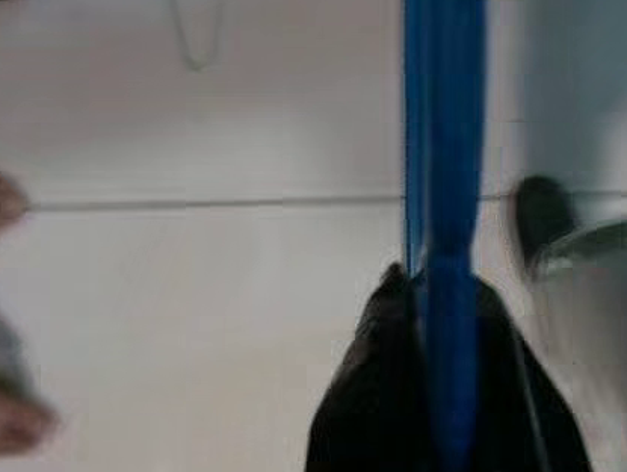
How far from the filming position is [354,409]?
0.07 m

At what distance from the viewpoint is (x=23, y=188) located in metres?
0.70

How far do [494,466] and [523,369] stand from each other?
0.042ft

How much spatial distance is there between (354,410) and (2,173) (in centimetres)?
72.1

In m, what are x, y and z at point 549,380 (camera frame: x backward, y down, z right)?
(-0.072, 0.017, 0.028)

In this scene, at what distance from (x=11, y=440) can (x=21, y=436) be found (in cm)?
1.2

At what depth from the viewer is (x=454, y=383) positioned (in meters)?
0.07

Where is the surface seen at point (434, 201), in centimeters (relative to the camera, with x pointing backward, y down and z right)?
(-6.2, -0.4, 1.3)

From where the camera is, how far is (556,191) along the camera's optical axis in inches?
21.48

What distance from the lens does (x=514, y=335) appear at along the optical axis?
7.7 centimetres

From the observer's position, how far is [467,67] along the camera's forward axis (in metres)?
0.06

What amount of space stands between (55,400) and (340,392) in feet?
2.31

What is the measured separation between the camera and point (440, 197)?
6.2cm

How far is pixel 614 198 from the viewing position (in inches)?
21.06

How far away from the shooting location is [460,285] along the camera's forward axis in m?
0.07

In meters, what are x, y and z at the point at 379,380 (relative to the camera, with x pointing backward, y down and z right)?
(-0.072, 0.016, 0.008)

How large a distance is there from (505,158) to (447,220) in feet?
1.73
